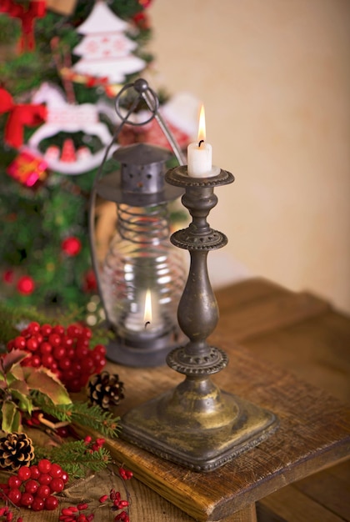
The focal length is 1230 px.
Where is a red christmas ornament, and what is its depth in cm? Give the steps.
Location: (27, 168)
Edge pixels: (7, 167), (46, 169)
Size in the image = √((46 − 7)² + (169 − 167)²) = 39 px
Physical size ≈ 5.0 cm
Depth = focal length × physical size ÷ size in the image = 1230 × 5.0 ÷ 39 = 157.7 cm
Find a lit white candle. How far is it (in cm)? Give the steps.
Location: (201, 153)
Edge pixels: (201, 177), (202, 105)
Size in the image = √((202 − 201)² + (177 − 105)²) = 72 px
Physical size ≈ 5.9 cm
Depth = focal length × physical size ÷ size in the image = 1230 × 5.9 ÷ 72 = 100.8 cm
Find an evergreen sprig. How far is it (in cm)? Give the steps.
Location: (81, 415)
Edge pixels: (33, 400), (119, 427)
Size in the image = √((119 − 33)² + (427 − 400)²) = 90 px
Physical size ≈ 8.0 cm
Depth = focal length × physical size ÷ size in the image = 1230 × 8.0 ÷ 90 = 109.3 cm
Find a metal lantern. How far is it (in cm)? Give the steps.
Location: (140, 258)
Edge pixels: (137, 85), (142, 365)
Size in the image = √((142 − 137)² + (365 − 85)²) = 280 px
Physical size ≈ 27.8 cm
Depth = focal length × physical size ÷ size in the image = 1230 × 27.8 ÷ 280 = 122.1 cm
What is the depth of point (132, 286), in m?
1.221
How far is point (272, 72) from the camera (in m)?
2.169
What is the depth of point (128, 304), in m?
1.225
